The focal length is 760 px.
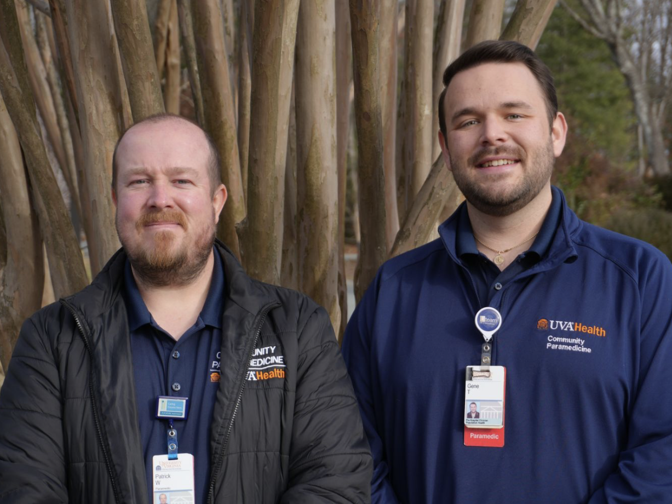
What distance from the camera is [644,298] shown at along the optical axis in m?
1.89

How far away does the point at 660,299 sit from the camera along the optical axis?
1.86m

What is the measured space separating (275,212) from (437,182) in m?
0.61

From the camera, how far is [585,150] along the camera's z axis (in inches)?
735

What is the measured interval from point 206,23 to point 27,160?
37.0 inches

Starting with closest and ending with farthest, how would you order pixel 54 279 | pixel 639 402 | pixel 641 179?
1. pixel 639 402
2. pixel 54 279
3. pixel 641 179

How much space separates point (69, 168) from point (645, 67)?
2879 cm

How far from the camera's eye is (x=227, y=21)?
14.6ft

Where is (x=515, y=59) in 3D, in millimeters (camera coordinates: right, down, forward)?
(490, -526, 2070)

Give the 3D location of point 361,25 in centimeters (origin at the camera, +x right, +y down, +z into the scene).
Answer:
(10, -86, 286)

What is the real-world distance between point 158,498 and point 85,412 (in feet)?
0.90

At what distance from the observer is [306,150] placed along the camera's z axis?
114 inches

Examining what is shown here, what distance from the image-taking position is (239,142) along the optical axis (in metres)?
3.54

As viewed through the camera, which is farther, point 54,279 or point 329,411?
point 54,279

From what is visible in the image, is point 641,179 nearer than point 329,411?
No

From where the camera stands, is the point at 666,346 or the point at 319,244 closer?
the point at 666,346

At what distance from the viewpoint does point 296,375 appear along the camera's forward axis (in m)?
1.95

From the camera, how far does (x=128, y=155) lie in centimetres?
203

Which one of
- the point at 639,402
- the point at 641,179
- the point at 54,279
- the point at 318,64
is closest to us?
the point at 639,402

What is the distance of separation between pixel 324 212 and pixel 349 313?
784 centimetres

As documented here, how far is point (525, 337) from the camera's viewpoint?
6.33 feet

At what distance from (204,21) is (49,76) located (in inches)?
115

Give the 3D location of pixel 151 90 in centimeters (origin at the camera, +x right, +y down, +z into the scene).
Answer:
(-66, -58, 270)
